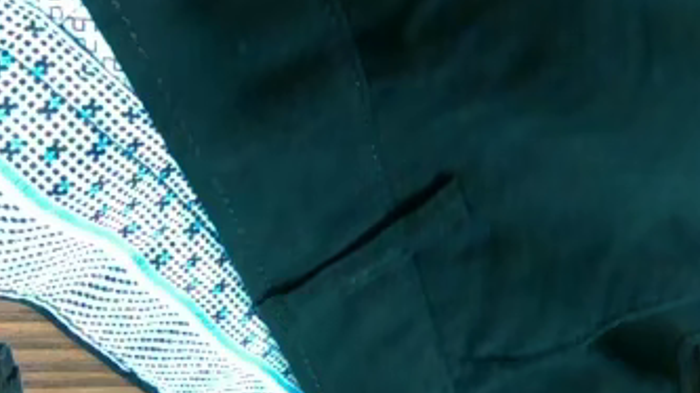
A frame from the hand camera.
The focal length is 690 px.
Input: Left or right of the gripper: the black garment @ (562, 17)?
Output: From what I can see, right.
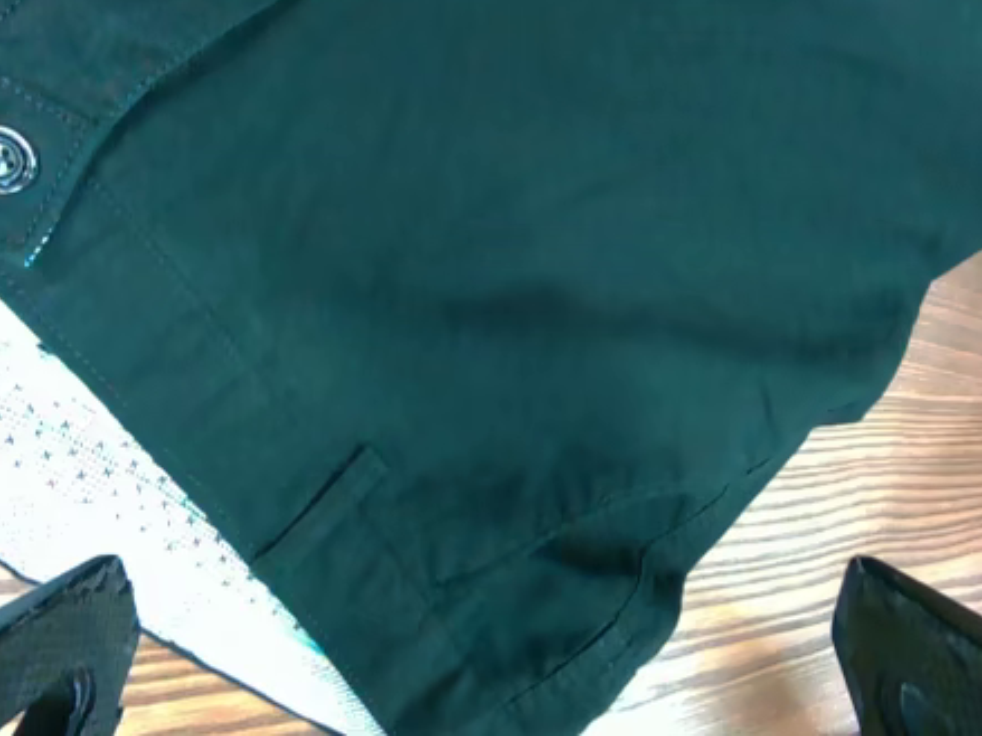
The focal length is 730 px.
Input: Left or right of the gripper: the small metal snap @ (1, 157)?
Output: From what I can see, left.
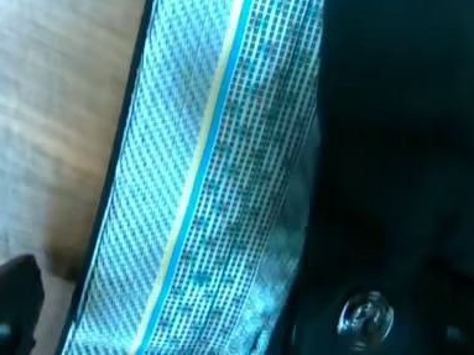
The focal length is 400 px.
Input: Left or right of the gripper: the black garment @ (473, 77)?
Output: From what I can see, right.
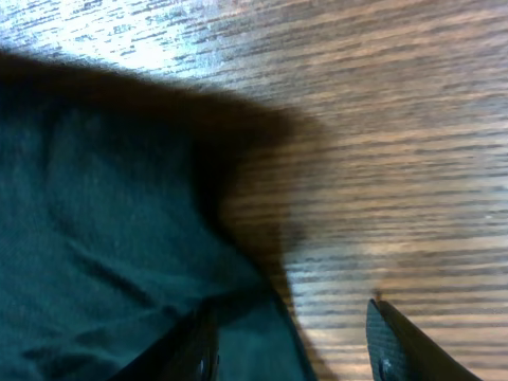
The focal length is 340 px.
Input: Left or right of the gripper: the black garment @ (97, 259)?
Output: From what I can see, left.
